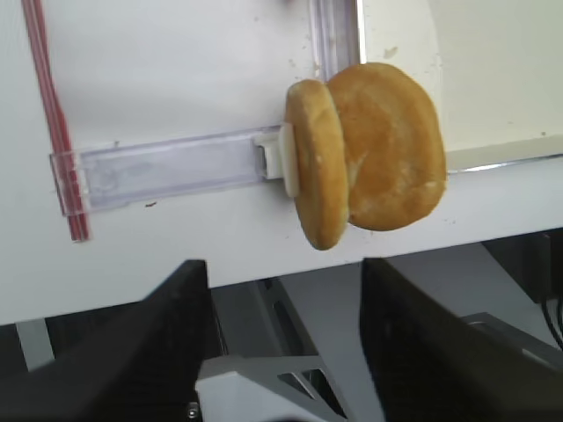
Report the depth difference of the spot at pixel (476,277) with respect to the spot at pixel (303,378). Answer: 0.222 m
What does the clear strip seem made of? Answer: It seems to be made of transparent plastic.
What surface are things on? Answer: They are on a flat white surface.
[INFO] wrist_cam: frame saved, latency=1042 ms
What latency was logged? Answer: The logged latency was 1042 ms.
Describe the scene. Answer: Two rounded, orange-brown pieces that look like food or toy food sit together on a white surface, beside a clear strip. A thin red strip lies to the left, and a cream-coloured flat item is at the upper right. Dark, blurry gripper fingers show at the bottom edge.
